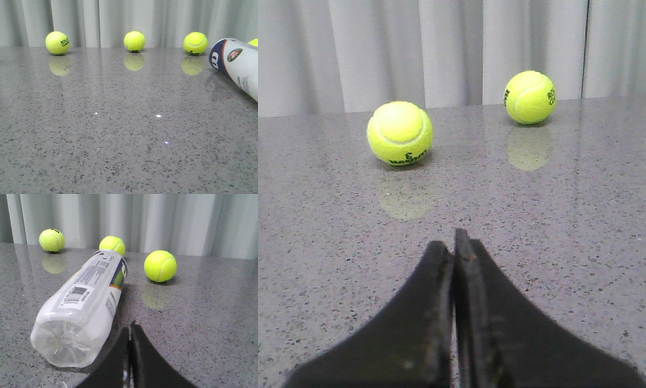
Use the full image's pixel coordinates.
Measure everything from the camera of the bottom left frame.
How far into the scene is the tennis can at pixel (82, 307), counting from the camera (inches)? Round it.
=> The camera is 7 inches from the tennis can at pixel (82, 307).
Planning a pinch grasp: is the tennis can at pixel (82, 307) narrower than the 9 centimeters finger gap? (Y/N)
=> Y
